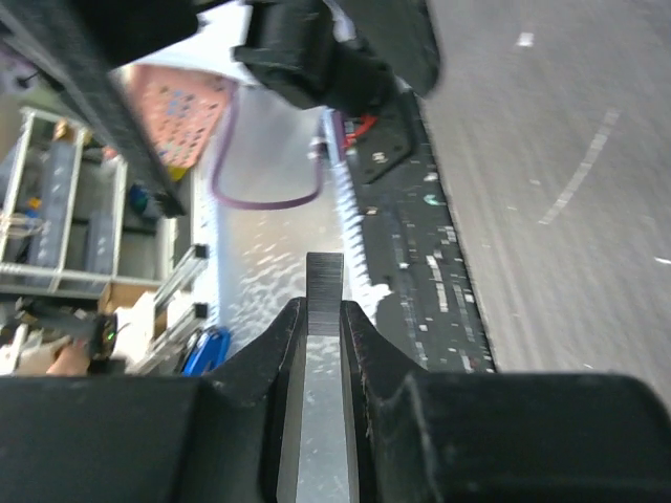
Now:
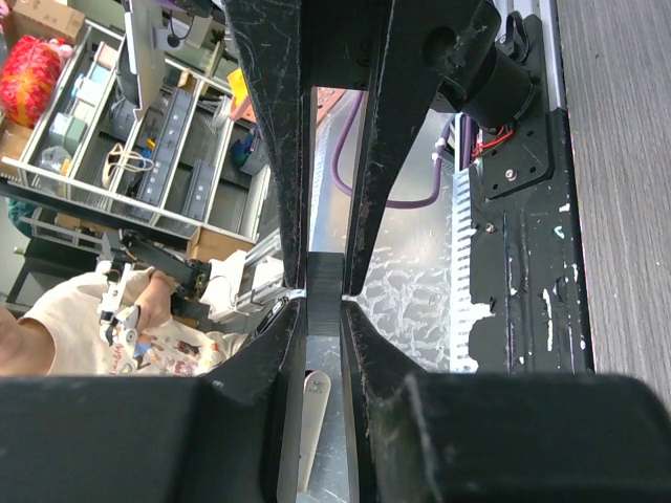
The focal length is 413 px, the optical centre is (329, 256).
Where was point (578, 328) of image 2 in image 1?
[463, 284]
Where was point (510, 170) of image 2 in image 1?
[379, 153]
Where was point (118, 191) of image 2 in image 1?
[6, 260]
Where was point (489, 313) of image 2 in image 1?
[388, 292]
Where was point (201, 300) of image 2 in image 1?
[113, 354]
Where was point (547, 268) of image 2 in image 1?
[426, 236]
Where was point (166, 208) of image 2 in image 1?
[66, 268]
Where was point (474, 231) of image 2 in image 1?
[361, 217]
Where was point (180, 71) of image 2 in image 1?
[54, 123]
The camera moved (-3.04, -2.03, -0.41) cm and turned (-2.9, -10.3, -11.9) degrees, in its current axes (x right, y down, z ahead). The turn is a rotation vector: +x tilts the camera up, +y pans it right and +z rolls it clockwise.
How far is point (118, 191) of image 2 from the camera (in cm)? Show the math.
In image 1: (6, 260)
Lens distortion: small
With the camera's turn undone = (6, 260) rotated by (2.9, 10.3, 11.9) degrees = (118, 187)
Parallax in y = 187 - 191 = -4 px, too small to triangulate
Depth: about 369.0 cm
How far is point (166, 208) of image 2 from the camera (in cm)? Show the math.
In image 1: (66, 268)
Lens distortion: small
With the camera's turn undone = (66, 268) rotated by (2.9, 10.3, 11.9) degrees = (164, 205)
Parallax in y = 205 - 208 = -3 px, too small to triangulate
Depth: about 389.2 cm
